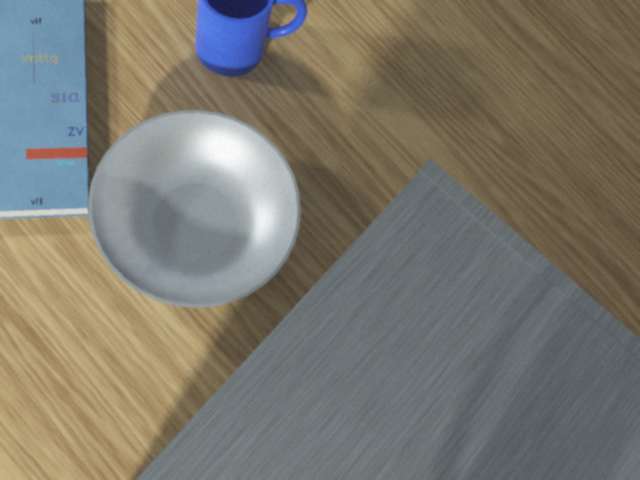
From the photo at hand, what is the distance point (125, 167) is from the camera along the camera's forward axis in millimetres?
796

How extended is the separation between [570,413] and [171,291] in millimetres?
374

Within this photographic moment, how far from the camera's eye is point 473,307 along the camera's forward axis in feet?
1.77

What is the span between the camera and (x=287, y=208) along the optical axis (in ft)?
2.63

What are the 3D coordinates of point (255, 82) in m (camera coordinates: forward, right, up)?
(0.873, -0.064, 0.156)

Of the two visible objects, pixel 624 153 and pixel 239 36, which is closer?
pixel 239 36

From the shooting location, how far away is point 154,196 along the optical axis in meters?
0.81

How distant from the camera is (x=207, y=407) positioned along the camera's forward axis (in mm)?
496

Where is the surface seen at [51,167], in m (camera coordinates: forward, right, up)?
(0.790, -0.241, 0.065)

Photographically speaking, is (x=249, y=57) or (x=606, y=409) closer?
(x=606, y=409)

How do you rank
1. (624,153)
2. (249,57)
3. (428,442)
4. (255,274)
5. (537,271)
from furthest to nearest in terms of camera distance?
(624,153)
(249,57)
(255,274)
(537,271)
(428,442)

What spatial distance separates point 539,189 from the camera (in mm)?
888

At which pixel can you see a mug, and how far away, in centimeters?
(239, 37), 80.2 centimeters

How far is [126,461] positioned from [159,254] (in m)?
0.18

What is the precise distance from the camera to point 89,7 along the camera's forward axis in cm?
86.9

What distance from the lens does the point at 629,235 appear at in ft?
2.92

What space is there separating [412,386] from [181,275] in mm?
331

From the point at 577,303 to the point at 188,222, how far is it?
388 mm
